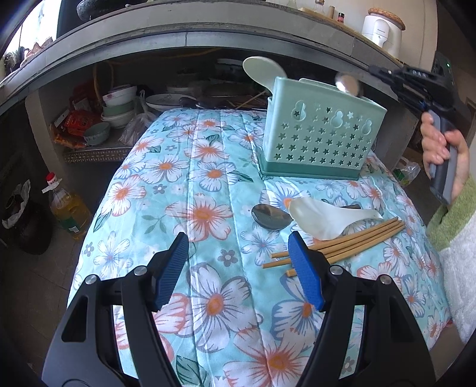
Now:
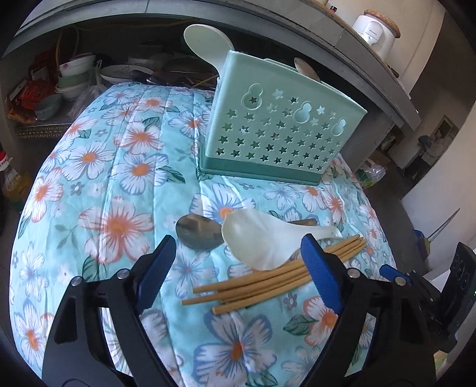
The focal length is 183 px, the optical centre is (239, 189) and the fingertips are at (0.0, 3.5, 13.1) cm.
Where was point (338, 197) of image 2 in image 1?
[376, 188]
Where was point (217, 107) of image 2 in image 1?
[273, 121]
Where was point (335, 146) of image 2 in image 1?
[366, 143]
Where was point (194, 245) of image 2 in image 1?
[268, 224]
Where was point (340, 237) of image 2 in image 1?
[381, 218]
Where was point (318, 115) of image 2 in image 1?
[349, 119]
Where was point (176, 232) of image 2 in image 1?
[252, 217]
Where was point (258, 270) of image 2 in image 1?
[319, 240]
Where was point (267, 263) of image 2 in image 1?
[325, 236]
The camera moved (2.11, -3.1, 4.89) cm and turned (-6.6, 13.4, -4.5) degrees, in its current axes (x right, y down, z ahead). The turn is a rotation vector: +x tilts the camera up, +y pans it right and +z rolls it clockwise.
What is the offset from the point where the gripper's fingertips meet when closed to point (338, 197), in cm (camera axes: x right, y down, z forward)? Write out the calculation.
Same point in image 1: (376, 188)
Lens distortion: too large to triangulate
Depth by eye ≈ 26.7 cm
Right of the camera ≈ 16.2 cm
Down from the camera ≈ 1.4 cm
Offset = (right, down, depth) - fingertips = (16.2, 1.4, 26.7) - (0.0, 3.5, 13.1) = (16.2, -2.1, 13.6) cm
Between the fingers? no
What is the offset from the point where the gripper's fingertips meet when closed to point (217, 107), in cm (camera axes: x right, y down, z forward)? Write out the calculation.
Same point in image 1: (273, 121)
Lens distortion: too large to triangulate
Depth by eye ≈ 16.4 cm
Right of the camera ≈ -2.1 cm
Down from the camera ≈ -7.9 cm
Offset = (right, down, depth) - fingertips = (-2.1, -7.9, 16.4) - (0.0, 3.5, 13.1) = (-2.1, -11.4, 3.3) cm
Between the fingers? no
